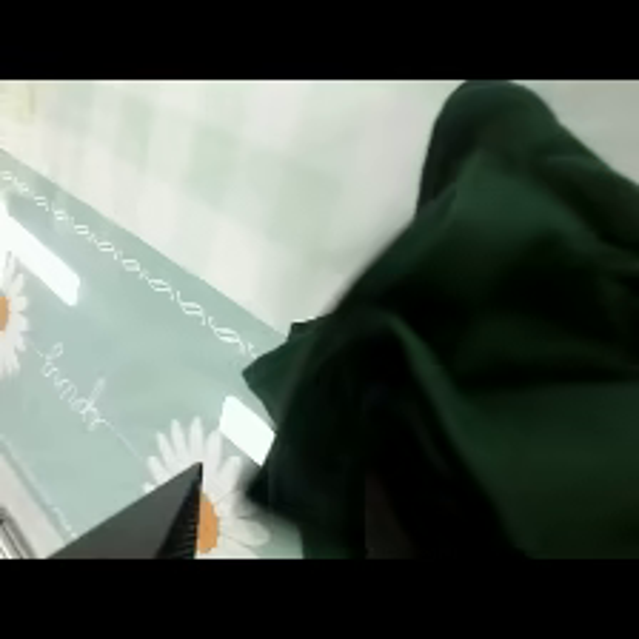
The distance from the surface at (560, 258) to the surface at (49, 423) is forty-four centimetres.
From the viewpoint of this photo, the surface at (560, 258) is twenty-two centimetres away.
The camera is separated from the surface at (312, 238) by thirty centimetres.
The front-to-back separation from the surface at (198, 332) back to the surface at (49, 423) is seventeen centimetres.
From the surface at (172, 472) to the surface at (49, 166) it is twenty-six centimetres.
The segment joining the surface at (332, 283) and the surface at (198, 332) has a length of eleven centimetres.
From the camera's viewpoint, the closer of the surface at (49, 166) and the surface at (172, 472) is the surface at (172, 472).
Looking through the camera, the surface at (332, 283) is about twenty-nine centimetres away.
